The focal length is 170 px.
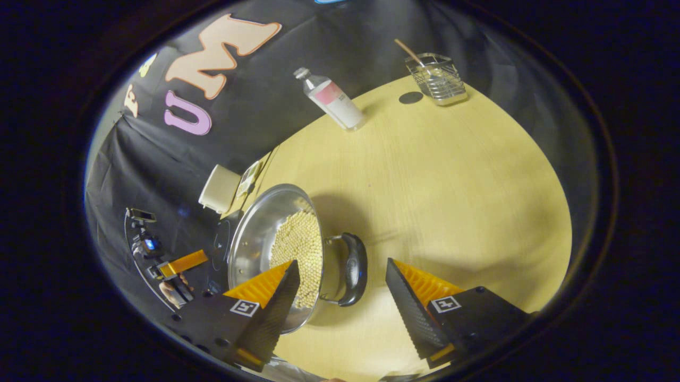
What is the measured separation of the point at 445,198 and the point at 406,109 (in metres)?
0.227

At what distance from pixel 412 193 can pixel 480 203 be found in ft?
0.296

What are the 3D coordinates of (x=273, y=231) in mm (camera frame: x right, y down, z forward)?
(-135, 81, 315)

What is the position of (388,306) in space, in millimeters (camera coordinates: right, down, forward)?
(54, 144, 150)

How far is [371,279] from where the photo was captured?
182 millimetres

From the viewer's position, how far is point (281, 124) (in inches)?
20.78

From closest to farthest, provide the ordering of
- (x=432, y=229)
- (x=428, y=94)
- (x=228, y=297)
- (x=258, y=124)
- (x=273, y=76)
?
(x=228, y=297) → (x=432, y=229) → (x=428, y=94) → (x=273, y=76) → (x=258, y=124)

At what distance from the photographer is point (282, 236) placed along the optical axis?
30.0 cm

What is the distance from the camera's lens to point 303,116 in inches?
19.89

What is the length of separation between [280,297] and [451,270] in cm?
16.2

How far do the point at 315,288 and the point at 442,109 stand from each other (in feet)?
1.257

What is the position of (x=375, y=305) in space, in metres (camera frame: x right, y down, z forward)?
(0.041, 0.147, 0.159)

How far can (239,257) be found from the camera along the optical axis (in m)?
0.284

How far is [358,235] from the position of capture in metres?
0.225

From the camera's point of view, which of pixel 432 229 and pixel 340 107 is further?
pixel 340 107

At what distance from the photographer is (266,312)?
6.4 centimetres

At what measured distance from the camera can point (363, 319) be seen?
0.157m

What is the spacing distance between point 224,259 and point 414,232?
45.5cm

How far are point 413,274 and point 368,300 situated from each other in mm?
100

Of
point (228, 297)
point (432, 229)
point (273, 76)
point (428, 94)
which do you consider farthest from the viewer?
point (273, 76)

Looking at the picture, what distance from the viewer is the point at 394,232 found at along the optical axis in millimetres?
197

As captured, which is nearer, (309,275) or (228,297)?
(228,297)

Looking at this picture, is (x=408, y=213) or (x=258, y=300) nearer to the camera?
(x=258, y=300)
